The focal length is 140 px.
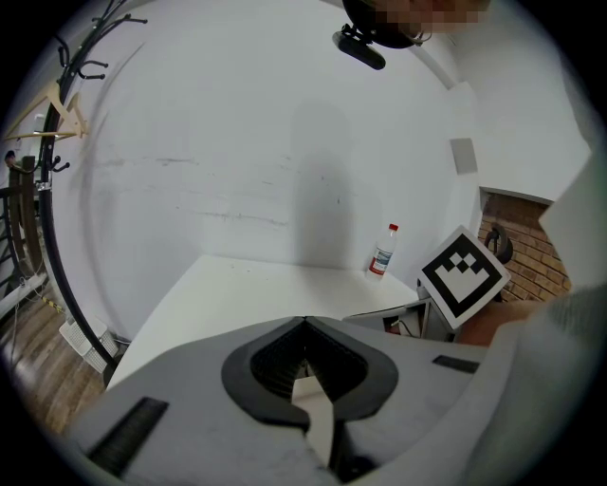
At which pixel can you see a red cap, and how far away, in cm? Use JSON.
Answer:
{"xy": [394, 227], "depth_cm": 48.4}

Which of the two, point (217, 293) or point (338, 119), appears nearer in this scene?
point (217, 293)

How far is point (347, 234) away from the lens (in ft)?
1.809

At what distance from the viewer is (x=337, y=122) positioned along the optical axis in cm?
41.8

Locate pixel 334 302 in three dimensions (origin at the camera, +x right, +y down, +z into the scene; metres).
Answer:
(0.082, 0.164, 0.368)

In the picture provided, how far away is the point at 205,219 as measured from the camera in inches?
16.27

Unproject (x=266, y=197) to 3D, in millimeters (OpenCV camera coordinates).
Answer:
(-124, -144, 444)

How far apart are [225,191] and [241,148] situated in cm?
14.5

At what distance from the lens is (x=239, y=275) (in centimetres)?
38.0

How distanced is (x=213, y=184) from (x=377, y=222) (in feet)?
2.074

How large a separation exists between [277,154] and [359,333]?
0.492m

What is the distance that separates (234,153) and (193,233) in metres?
0.297

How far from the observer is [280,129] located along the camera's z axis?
390 millimetres

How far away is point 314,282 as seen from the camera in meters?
0.445

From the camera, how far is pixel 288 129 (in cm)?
39.5

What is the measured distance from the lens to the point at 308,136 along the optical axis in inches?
16.36

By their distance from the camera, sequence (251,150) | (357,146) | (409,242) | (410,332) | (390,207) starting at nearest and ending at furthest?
(410,332)
(251,150)
(357,146)
(390,207)
(409,242)

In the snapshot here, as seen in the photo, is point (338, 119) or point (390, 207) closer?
point (338, 119)
